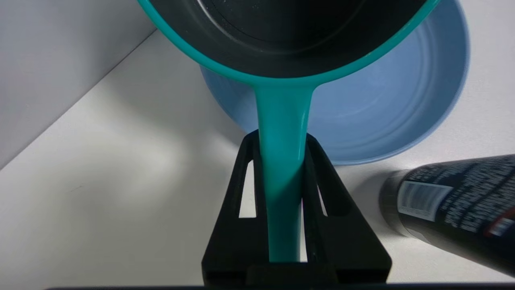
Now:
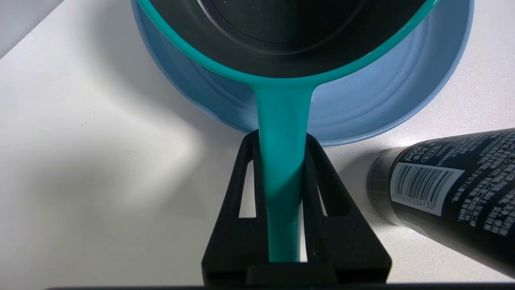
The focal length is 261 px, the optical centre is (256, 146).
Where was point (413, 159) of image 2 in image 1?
[416, 178]
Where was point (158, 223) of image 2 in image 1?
[202, 223]
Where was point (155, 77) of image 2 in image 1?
[205, 103]
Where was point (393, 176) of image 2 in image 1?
[400, 192]
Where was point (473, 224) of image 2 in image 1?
[456, 226]
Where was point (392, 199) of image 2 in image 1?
[399, 210]
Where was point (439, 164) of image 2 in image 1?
[435, 182]
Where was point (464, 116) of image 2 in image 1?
[466, 145]
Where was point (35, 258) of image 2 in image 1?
[104, 245]
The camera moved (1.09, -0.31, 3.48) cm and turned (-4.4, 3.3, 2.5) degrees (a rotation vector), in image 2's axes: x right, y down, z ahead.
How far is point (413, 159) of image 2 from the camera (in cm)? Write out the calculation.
In image 1: (416, 178)
Lens distortion: small
Without the rotation = (416, 178) rotated by (4.4, -3.3, -2.5) degrees = (396, 151)
Disparity in x = 396 − 413 = -17 px
Pixels from centre = 396 − 256 = 140 px
Depth = (focal length × move right − pixels from centre × move ahead) / disparity = (261 × 1.09 − 140 × 3.48) / (-17) = (284.49 − 487.2) / (-17) = -202.71 / (-17) = 11.9 cm
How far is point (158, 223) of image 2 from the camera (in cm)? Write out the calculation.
In image 1: (202, 223)
Lens distortion: small
Without the rotation = (202, 223) rotated by (4.4, -3.3, -2.5) degrees = (190, 205)
Disparity in x = 190 − 158 = 32 px
Pixels from centre = 190 − 256 = -66 px
Depth = (focal length × move right − pixels from centre × move ahead) / disparity = (261 × 1.09 − (-66) × 3.48) / 32 = (284.49 − (-229.68)) / 32 = 514.17 / 32 = 16.1 cm
